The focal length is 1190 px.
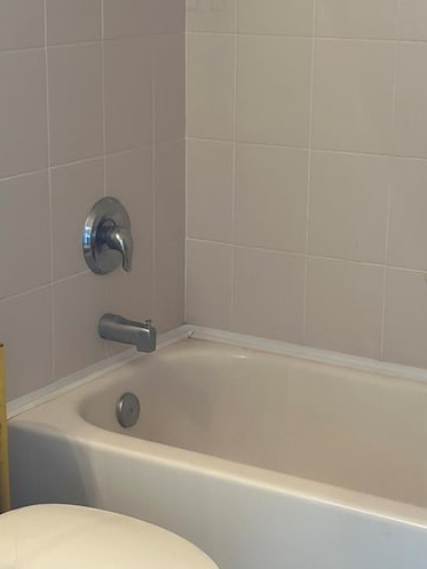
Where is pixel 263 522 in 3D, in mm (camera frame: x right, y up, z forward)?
(92, -436, 2178)

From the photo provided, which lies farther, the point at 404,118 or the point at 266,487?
the point at 404,118

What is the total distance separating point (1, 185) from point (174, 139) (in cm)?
63

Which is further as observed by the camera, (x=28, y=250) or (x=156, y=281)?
(x=156, y=281)

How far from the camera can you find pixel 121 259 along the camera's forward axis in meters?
2.70

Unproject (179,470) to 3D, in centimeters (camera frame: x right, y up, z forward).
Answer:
(-6, -35, 225)

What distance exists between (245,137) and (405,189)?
1.36 feet

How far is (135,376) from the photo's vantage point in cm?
272

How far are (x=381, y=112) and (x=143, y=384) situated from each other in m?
0.81

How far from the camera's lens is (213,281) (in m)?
2.94

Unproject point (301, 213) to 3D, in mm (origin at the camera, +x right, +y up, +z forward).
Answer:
(203, 165, 2768)

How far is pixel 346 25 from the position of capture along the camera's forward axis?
8.59ft

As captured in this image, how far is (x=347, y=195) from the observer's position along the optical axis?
2.69 metres

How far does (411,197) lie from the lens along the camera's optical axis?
2.62m

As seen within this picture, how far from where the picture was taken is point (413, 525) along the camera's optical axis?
2049 millimetres

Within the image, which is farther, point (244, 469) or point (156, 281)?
point (156, 281)

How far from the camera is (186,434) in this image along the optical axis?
9.21 ft

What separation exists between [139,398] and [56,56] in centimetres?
80

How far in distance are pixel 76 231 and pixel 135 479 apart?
0.58 m

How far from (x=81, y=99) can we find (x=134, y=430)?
751mm

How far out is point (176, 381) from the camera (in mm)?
2812
